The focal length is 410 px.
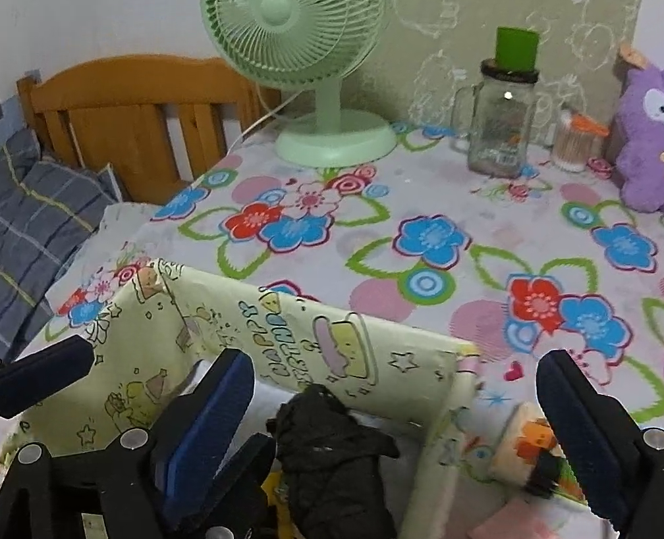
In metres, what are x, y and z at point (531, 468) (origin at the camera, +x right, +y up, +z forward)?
(0.108, -0.115, 0.189)

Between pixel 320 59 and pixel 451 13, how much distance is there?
0.792 ft

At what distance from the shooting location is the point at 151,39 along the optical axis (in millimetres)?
672

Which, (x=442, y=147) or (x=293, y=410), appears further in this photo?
(x=442, y=147)

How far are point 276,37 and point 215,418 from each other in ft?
1.298

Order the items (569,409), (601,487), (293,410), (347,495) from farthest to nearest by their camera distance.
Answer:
1. (293,410)
2. (347,495)
3. (569,409)
4. (601,487)

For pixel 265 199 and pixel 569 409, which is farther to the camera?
pixel 265 199

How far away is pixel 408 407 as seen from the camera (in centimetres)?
21.1

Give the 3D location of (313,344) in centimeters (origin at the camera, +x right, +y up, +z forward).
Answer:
(-1.0, -3.9, 21.0)

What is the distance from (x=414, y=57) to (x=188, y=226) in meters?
0.403

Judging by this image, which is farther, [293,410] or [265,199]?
[265,199]

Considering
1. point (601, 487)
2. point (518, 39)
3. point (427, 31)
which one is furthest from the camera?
point (427, 31)

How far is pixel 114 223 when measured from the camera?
64.0 centimetres

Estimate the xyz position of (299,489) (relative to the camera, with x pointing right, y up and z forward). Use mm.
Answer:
(-18, -98, 162)

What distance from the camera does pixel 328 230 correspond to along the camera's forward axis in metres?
0.408

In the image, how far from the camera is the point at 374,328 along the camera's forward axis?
0.614 ft

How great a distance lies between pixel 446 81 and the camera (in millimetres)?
545

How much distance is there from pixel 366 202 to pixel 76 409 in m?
0.350

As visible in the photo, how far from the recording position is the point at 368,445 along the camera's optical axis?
17.8cm

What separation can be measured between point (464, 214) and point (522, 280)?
10.8cm

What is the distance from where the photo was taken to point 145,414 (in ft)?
0.757

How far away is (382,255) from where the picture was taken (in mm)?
373

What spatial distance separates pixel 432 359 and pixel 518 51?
376mm
